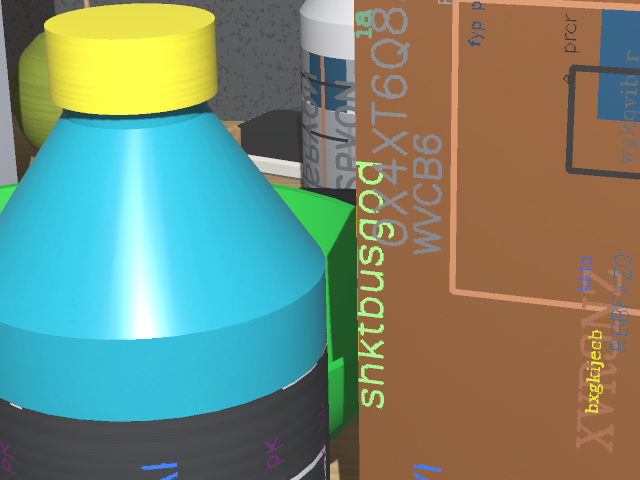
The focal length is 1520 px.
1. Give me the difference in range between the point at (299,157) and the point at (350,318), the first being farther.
21.9 centimeters
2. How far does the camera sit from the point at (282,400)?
27.0 centimeters
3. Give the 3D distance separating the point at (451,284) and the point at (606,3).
5.9 centimeters
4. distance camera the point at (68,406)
25.9 centimeters
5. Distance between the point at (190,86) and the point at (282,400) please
5.8 centimeters
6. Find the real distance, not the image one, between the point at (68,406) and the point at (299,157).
42.4 centimeters
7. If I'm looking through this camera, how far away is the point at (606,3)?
25.0 centimeters
